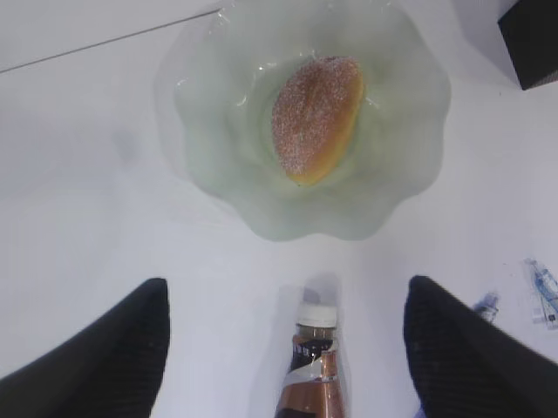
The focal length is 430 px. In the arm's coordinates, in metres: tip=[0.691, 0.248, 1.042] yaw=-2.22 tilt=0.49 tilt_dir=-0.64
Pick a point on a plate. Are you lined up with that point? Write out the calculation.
Plate: pixel (219, 166)
Spot straight below the gripper: (284, 265)
Offset right in the picture ≈ -0.055 m
Offset up in the picture ≈ 0.082 m
Picture right, in the arm's axes = (cos(yaw), sin(yaw)) = (cos(-2.22), sin(-2.22)) = (-0.605, -0.797)
Picture up, in the arm's axes = (-sin(yaw), cos(yaw)) = (0.797, -0.605)
Move = offset right × picture right + offset up × picture up = -0.055 × (-0.605, -0.797) + 0.082 × (0.797, -0.605) = (0.099, -0.006) m
Goal = tip + move = (0.691, 0.248) + (0.099, -0.006) = (0.790, 0.242) m
Distance to move = √(0.099² + (-0.006)²) = 0.099 m
Lined up (within 0.02 m)? 0.099 ≥ 0.02, so no
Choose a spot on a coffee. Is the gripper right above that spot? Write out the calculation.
Coffee: pixel (316, 367)
Spot straight below the gripper: (284, 265)
Offset right in the picture ≈ 0.025 m
Offset up in the picture ≈ -0.075 m
Picture right, in the arm's axes = (cos(yaw), sin(yaw)) = (cos(-2.22), sin(-2.22)) = (-0.605, -0.797)
Picture up, in the arm's axes = (-sin(yaw), cos(yaw)) = (0.797, -0.605)
Move = offset right × picture right + offset up × picture up = 0.025 × (-0.605, -0.797) + (-0.075) × (0.797, -0.605) = (-0.075, 0.025) m
Goal = tip + move = (0.691, 0.248) + (-0.075, 0.025) = (0.616, 0.273) m
Distance to move = √((-0.075)² + 0.025²) = 0.079 m
Lined up (within 0.02 m)? 0.079 ≥ 0.02, so no
